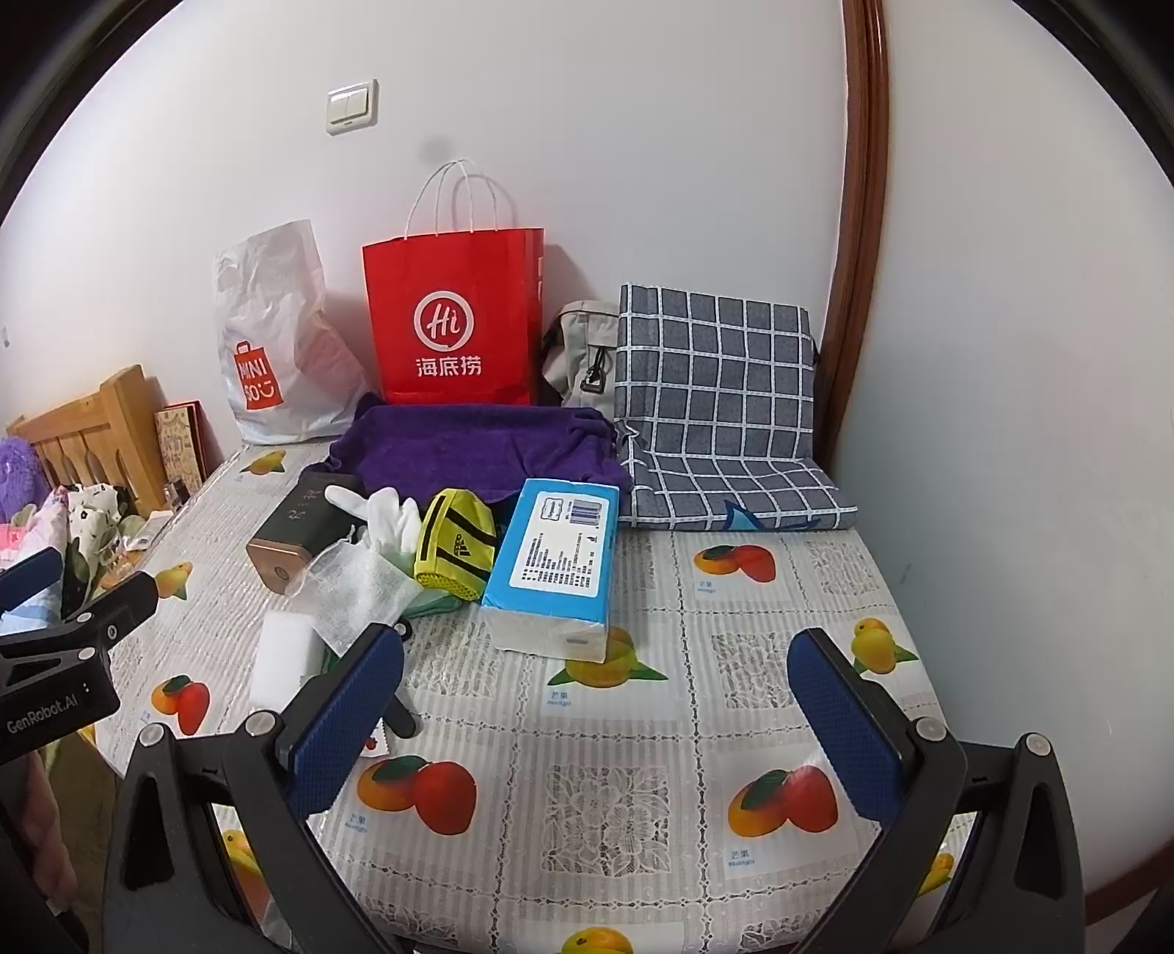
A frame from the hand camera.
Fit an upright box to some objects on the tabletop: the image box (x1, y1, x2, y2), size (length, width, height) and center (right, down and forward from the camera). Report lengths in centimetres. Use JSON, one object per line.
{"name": "blue and white box", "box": [481, 478, 619, 662], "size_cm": [14.8, 8.8, 6.0], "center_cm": [-2.2, 7.6, 36.8]}

